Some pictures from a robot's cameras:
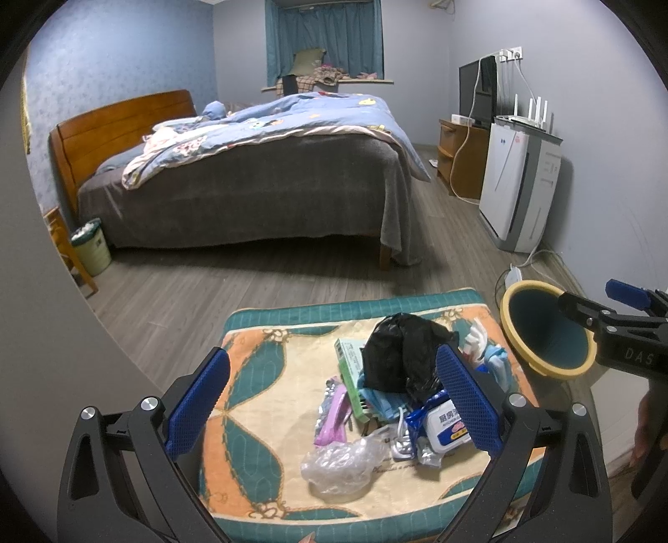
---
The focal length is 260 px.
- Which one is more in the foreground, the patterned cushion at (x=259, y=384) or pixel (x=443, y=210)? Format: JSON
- {"result": "patterned cushion at (x=259, y=384)"}
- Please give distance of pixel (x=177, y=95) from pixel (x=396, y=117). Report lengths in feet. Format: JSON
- {"result_ft": 8.6}
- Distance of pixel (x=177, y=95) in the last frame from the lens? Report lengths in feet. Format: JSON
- {"result_ft": 6.2}
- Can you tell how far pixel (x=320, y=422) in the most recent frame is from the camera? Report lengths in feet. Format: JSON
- {"result_ft": 1.0}
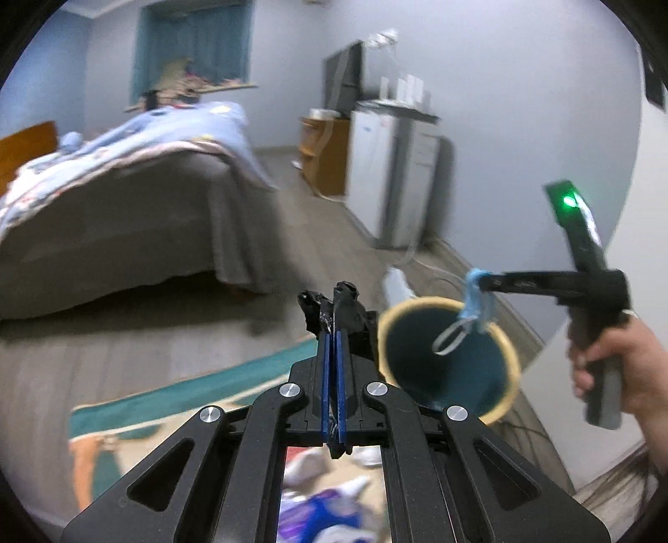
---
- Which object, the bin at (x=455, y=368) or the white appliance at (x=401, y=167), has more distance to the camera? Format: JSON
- {"result": "white appliance"}
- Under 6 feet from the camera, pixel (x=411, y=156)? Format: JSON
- {"result": true}
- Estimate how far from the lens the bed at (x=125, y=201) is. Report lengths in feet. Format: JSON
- {"result_ft": 1.6}
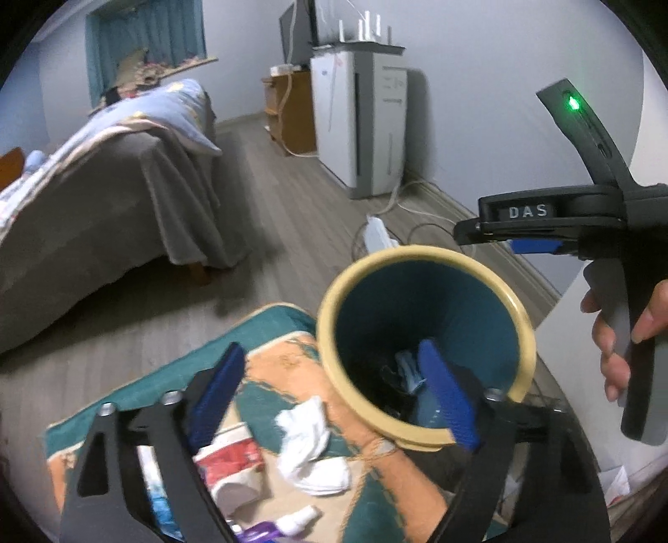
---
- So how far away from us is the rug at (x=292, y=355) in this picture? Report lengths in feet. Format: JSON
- {"result_ft": 0.9}
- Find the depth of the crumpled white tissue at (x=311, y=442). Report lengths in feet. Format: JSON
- {"result_ft": 0.6}
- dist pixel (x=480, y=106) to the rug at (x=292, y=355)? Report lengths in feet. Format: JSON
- {"result_ft": 2.6}
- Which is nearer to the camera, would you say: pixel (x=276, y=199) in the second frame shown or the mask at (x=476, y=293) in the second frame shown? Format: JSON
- {"result": "mask at (x=476, y=293) in the second frame shown"}
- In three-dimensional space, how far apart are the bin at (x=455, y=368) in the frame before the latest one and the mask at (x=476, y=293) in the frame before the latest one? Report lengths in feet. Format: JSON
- {"result_ft": 1.0}
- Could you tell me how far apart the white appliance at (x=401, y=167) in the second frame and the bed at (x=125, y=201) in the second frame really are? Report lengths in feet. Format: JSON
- {"result_ft": 3.1}
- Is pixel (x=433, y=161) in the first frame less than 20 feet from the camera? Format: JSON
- {"result": true}
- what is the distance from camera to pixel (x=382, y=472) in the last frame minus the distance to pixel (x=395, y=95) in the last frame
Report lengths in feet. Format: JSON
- {"result_ft": -1.8}
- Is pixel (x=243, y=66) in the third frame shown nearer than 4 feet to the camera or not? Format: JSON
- {"result": false}
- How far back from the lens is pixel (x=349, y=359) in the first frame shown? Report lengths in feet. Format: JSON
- {"result_ft": 1.2}
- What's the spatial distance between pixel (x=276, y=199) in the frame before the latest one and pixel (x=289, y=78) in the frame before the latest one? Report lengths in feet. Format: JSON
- {"result_ft": 6.5}
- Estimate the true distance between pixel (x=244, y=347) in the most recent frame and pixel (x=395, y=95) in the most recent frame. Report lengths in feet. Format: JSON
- {"result_ft": 3.0}
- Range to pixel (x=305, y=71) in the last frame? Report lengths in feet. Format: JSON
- {"result_ft": 3.5}
